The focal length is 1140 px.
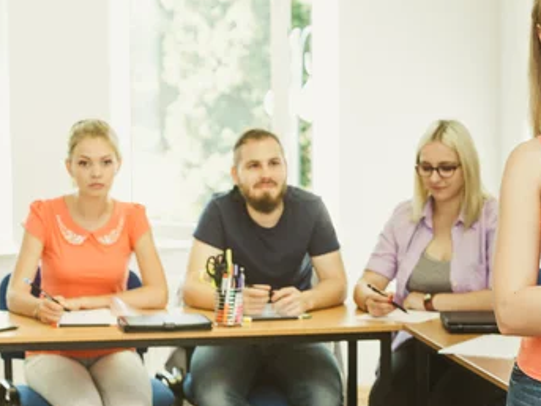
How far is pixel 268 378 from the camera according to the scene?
368cm

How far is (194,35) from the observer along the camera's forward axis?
5800 millimetres

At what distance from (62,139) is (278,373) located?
2.16 m

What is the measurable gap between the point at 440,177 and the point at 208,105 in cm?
230

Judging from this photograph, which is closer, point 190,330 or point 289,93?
point 190,330

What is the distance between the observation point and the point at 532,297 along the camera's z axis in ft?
5.56

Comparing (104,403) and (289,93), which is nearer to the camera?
(104,403)

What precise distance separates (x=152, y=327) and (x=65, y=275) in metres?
0.62

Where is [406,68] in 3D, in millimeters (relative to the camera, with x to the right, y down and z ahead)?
(656, -649, 5544)

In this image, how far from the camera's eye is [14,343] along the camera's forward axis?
329cm

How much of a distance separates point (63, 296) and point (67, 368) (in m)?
0.41

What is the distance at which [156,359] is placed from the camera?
17.9ft

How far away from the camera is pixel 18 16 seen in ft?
17.6

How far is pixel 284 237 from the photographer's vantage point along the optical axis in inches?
153

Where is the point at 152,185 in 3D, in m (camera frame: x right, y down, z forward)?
(-0.60, -0.09, 5.82)

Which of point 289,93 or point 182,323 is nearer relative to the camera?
point 182,323

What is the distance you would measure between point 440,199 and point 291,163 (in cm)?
205

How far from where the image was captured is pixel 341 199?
550 centimetres

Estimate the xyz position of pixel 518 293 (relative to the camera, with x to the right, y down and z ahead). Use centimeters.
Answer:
(37, 14, 173)

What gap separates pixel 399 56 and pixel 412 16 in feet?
0.66

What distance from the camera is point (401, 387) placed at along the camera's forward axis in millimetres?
3617
